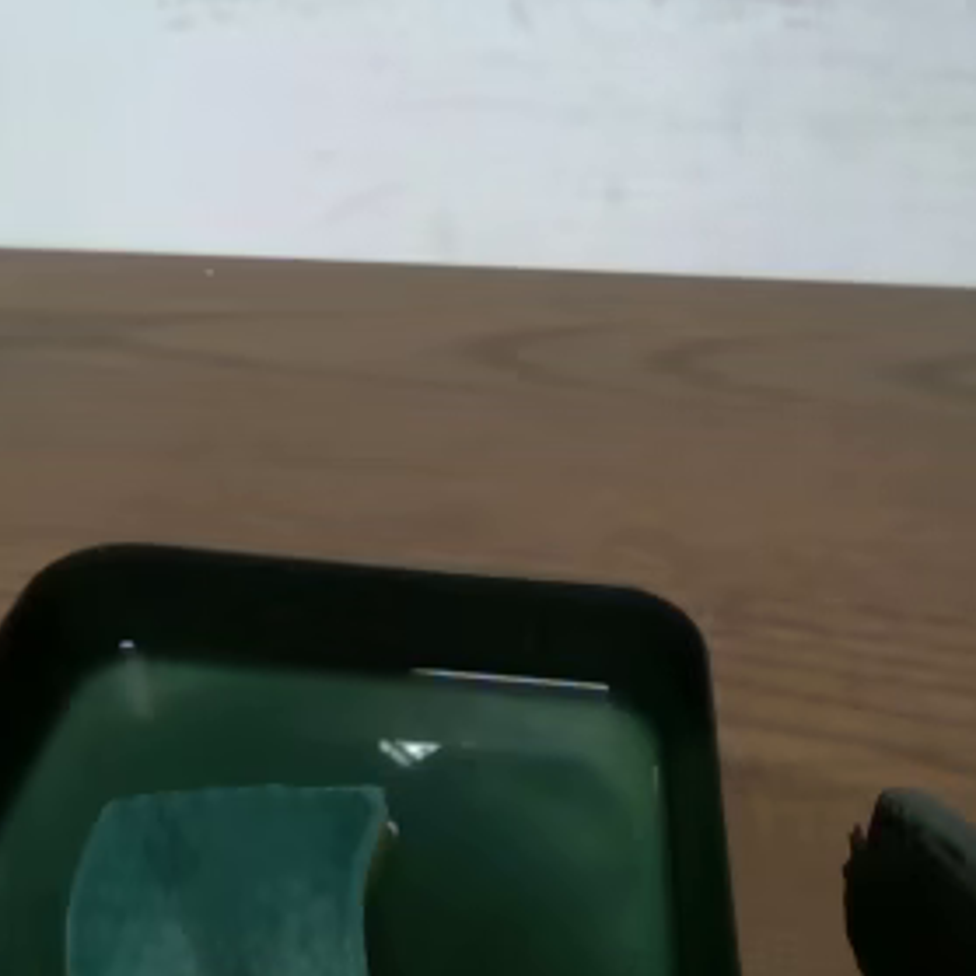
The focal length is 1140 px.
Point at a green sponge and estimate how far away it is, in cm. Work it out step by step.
Location: (215, 918)
Edges: (68, 930), (362, 930)
Span in pixels = 362 - 68 = 294 px
Real span ≈ 6.2 cm
Depth = focal length · real span / span in pixels = 1140 · 6.2 / 294 = 24.0 cm
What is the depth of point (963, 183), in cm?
55.5
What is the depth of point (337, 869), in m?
0.251
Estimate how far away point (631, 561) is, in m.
0.394
